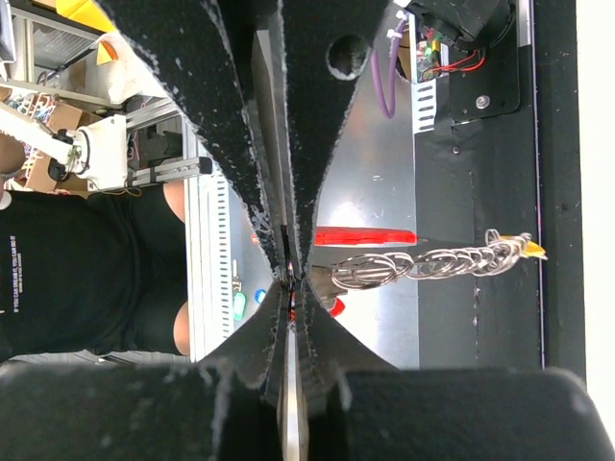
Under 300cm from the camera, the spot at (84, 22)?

yep

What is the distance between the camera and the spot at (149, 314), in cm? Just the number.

94.8

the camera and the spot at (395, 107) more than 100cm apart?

nope

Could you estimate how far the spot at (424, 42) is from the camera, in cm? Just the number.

48.3

